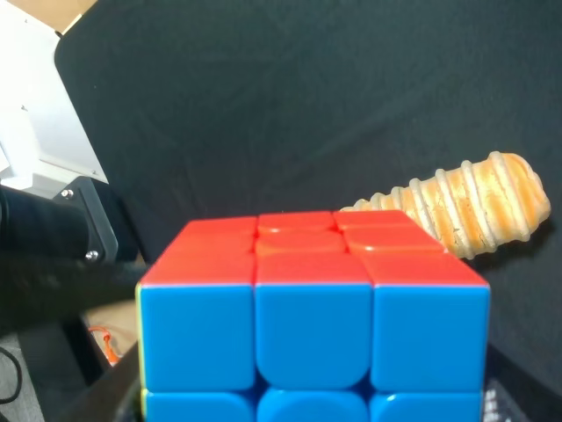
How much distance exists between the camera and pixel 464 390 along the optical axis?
90 mm

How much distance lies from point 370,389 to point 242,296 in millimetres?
27

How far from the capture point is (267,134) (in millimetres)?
473

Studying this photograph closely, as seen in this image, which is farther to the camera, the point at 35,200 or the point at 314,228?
the point at 35,200

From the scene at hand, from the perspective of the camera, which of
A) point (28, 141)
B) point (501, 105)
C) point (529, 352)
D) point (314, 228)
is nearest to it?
point (314, 228)

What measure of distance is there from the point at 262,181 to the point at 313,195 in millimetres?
51

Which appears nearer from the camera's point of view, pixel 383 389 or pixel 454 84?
pixel 383 389

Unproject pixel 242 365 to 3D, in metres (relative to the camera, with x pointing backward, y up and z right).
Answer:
(-0.089, -0.025, -0.007)

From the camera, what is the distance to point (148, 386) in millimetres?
89

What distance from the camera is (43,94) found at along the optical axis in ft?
3.610

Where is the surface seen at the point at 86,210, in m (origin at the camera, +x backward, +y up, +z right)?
(-0.486, 0.001, -0.177)

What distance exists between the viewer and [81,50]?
0.592m

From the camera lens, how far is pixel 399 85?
43.0 centimetres

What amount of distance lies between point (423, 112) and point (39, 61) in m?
0.986

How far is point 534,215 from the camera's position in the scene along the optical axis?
34.3 centimetres

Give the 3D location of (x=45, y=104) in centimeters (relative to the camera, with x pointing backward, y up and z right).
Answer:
(-109.0, 21.7, -47.9)

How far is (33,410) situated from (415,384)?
1.590ft

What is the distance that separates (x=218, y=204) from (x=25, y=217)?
154mm

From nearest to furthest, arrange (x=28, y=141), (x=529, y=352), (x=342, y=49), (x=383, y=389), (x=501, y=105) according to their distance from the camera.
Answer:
(x=383, y=389) < (x=529, y=352) < (x=501, y=105) < (x=342, y=49) < (x=28, y=141)

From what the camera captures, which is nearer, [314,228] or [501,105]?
[314,228]

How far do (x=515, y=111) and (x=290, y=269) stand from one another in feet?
1.145

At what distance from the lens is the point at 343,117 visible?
44.5 centimetres

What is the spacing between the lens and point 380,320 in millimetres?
88
